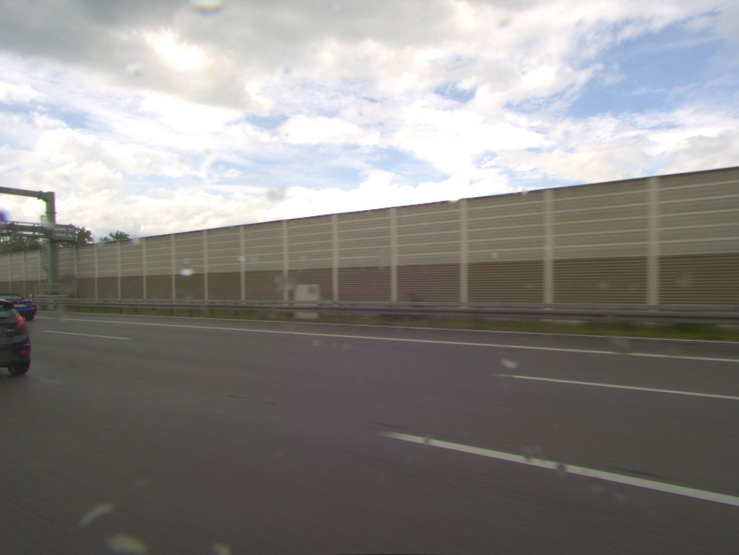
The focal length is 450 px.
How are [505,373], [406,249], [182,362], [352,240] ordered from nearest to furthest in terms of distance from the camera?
1. [505,373]
2. [182,362]
3. [406,249]
4. [352,240]

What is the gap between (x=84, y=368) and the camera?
904 cm

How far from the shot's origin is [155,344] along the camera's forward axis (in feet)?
42.6

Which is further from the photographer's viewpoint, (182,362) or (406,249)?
(406,249)

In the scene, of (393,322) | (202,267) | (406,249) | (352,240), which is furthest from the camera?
(202,267)

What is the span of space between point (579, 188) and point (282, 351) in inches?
581

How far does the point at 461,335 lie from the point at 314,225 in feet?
49.9

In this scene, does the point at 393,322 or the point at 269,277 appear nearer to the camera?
the point at 393,322

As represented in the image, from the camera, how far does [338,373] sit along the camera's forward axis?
8.16 m

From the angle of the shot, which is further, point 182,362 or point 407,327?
point 407,327

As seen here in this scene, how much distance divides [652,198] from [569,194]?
3134 millimetres

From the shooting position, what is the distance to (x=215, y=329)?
57.7 ft

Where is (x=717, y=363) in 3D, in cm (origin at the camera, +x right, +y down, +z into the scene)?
(691, 165, 875)

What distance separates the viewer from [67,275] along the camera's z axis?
46.4 m

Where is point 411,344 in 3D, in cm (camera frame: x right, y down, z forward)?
(115, 177, 1231)

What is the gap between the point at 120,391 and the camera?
6947mm

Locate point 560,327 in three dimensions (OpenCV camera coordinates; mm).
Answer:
(7884, 1965, 18338)

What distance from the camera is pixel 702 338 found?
44.2ft

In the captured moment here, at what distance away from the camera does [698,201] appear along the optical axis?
55.3 feet

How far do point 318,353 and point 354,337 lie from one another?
11.7 feet

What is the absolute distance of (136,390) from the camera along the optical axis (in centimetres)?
708

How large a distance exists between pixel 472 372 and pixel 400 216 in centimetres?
1677

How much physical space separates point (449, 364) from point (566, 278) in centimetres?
1247
